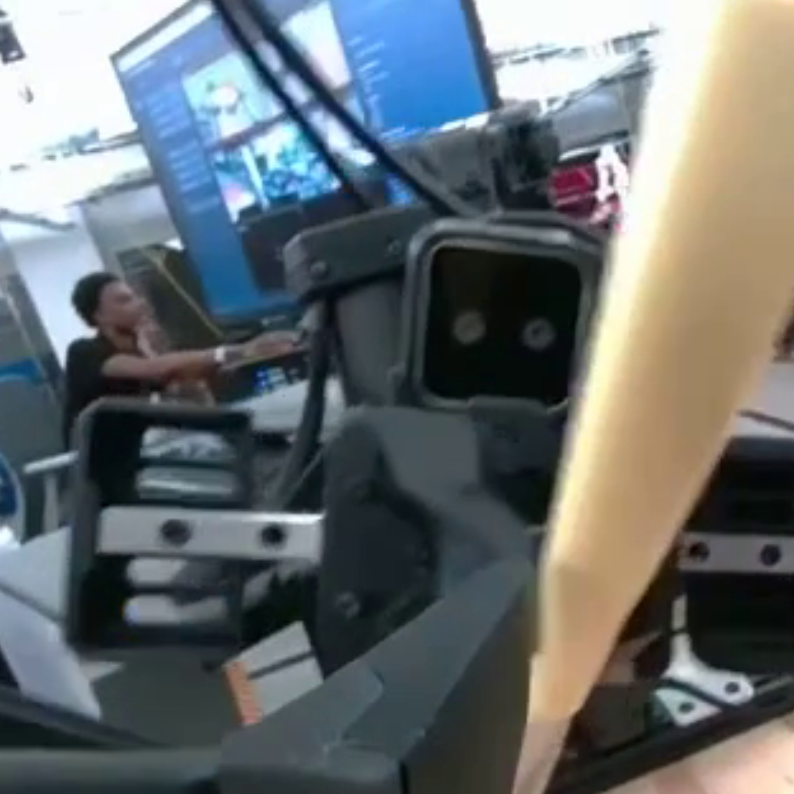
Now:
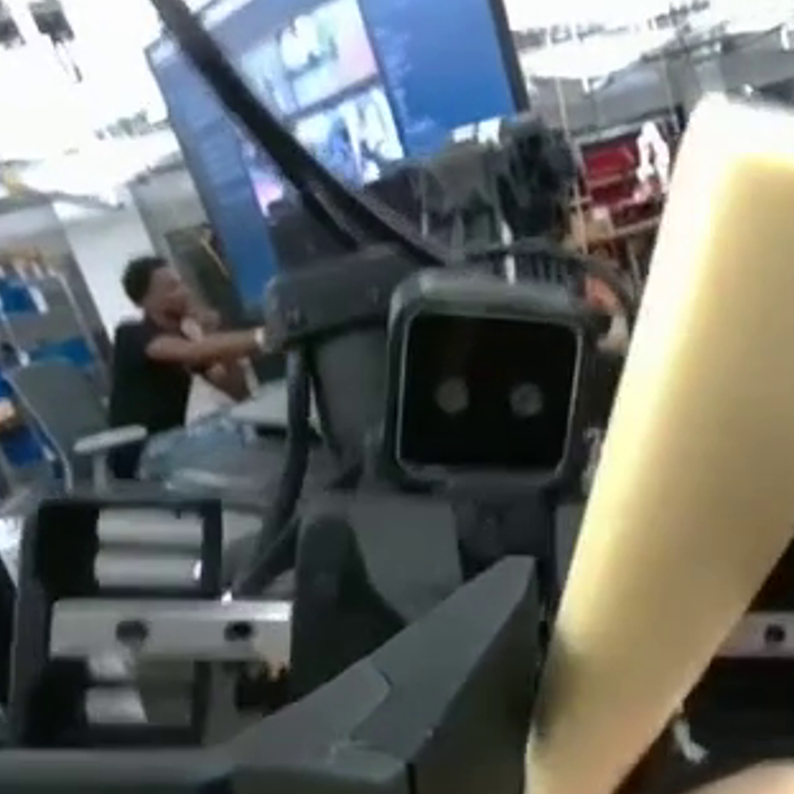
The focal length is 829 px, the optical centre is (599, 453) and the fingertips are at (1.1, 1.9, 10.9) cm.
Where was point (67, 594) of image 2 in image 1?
[113, 502]
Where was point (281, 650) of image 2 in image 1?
[311, 550]
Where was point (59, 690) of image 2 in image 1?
[106, 591]
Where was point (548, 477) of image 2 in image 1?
[556, 406]
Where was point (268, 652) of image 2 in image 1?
[299, 552]
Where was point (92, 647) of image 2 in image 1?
[137, 547]
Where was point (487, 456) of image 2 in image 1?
[500, 391]
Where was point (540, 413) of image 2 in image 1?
[550, 346]
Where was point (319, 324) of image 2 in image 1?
[341, 276]
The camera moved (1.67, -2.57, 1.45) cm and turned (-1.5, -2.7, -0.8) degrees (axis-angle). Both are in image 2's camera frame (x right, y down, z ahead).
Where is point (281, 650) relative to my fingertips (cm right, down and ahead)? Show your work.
Match in image 1: (311, 550)
Lens distortion: small
Without the rotation = (311, 550) rotated by (1.5, 2.7, 0.8) degrees = (354, 523)
Parallax in y = 523 − 650 = -127 px
Pixels from centre = 523 − 453 = 70 px
Depth = (focal length × move down − pixels from centre × move ahead) ÷ parallax = (829 × (-2.57) − 70 × 1.45) ÷ (-127) = (-2130.53 − 101.5) ÷ (-127) = -2232.03 ÷ (-127) = 17.6 cm
Right of the camera = (x − centre x) × depth ÷ focal length = (281 − 599) × 17.6 ÷ 829 = -6.8 cm
Down from the camera = (y − centre y) × depth ÷ focal length = (650 − 453) × 17.6 ÷ 829 = 4.2 cm
From the fingertips = (right, down, depth) − fingertips = (-6.8, 4.2, 17.6) − (1.1, 1.9, 10.9) = (-7.9, 2.3, 6.7) cm
Between the fingers? no
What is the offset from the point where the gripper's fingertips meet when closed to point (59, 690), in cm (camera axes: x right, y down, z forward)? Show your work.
Match in image 1: (106, 591)
Lens distortion: small
Without the rotation = (106, 591) rotated by (1.5, 2.7, 0.8) degrees = (158, 559)
Parallax in y = 559 − 690 = -131 px
Pixels from centre = 559 − 453 = 106 px
Depth = (focal length × move down − pixels from centre × move ahead) ÷ parallax = (829 × (-2.57) − 106 × 1.45) ÷ (-131) = (-2130.53 − 153.7) ÷ (-131) = -2284.23 ÷ (-131) = 17.4 cm
Right of the camera ≈ -11.5 cm
Down from the camera ≈ 5.1 cm
From the fingertips = (right, down, depth) − fingertips = (-11.5, 5.1, 17.4) − (1.1, 1.9, 10.9) = (-12.6, 3.2, 6.5) cm
Between the fingers? no
